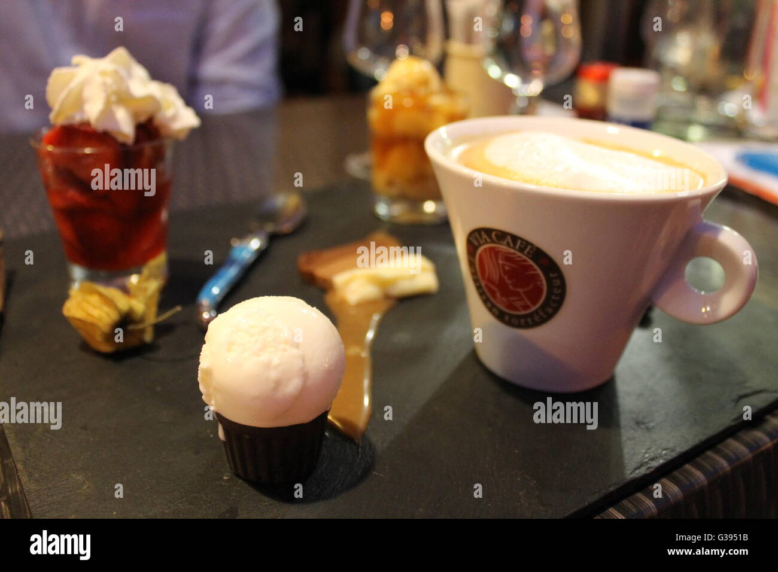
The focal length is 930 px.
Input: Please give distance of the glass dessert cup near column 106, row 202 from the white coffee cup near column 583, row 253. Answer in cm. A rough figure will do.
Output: 19
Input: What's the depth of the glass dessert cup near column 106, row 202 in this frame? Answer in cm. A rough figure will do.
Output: 37
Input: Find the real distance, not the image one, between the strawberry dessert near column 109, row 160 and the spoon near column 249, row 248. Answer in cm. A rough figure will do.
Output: 8
